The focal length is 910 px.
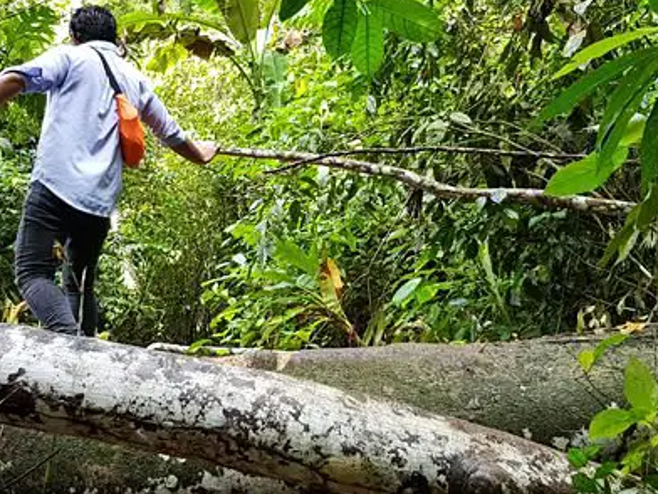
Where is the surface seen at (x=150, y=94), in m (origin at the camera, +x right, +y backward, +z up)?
(-0.82, -4.14, 0.70)

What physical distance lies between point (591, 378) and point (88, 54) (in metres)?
2.40

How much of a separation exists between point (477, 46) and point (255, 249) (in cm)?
184

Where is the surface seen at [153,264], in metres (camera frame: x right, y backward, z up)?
(-1.62, -8.35, -0.16)

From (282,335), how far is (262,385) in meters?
2.47

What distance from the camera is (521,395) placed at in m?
3.11

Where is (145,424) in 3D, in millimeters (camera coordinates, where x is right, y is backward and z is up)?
(-477, -2363, -459)

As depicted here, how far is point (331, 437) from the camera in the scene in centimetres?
242

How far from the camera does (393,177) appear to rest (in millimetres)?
3507

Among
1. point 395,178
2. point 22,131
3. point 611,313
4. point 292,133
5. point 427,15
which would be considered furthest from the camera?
point 22,131

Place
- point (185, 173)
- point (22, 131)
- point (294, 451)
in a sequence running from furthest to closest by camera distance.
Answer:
point (185, 173)
point (22, 131)
point (294, 451)

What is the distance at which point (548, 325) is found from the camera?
13.7 feet

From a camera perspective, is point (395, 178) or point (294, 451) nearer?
point (294, 451)

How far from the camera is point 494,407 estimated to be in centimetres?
309

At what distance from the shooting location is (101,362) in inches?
95.1

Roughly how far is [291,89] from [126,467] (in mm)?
4811

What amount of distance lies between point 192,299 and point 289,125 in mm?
3422

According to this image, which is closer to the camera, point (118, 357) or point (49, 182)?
point (118, 357)

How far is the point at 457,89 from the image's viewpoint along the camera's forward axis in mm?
4135

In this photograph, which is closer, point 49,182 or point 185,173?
point 49,182

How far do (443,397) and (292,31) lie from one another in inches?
202

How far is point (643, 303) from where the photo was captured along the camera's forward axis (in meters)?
3.94

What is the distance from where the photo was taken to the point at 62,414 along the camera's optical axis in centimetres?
234
